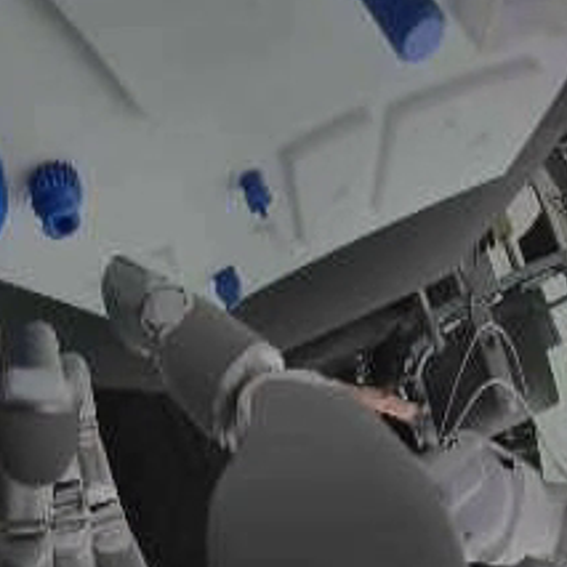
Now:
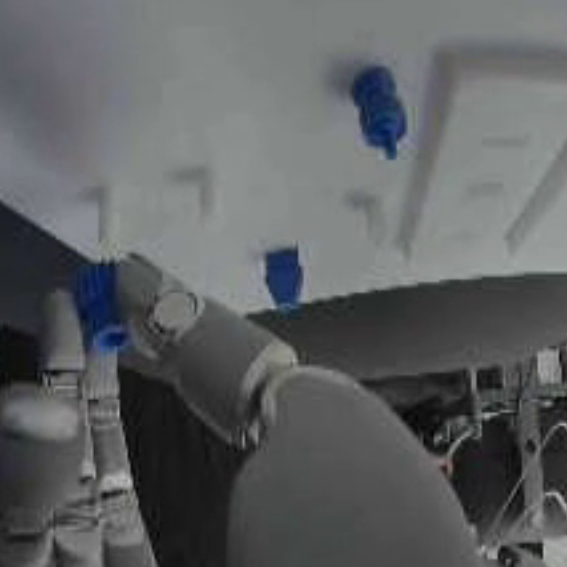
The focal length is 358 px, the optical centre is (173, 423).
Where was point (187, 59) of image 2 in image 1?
[153, 203]
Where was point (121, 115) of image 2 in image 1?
[120, 236]
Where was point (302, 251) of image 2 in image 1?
[236, 267]
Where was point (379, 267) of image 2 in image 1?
[290, 257]
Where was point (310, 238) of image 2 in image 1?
[238, 257]
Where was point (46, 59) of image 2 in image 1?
[82, 222]
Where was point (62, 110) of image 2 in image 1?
[88, 242]
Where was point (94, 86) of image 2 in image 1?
[106, 227]
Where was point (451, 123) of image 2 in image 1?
[298, 179]
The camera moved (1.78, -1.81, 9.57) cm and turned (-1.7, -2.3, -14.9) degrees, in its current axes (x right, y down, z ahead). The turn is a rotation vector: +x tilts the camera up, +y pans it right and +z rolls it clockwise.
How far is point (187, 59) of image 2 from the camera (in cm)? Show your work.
Same point in image 1: (153, 203)
Lens distortion: too large to triangulate
Depth by eye ≈ 7.9 cm
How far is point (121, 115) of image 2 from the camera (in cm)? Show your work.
Same point in image 1: (120, 236)
Lens distortion: too large to triangulate
Depth by eye ≈ 9.7 cm
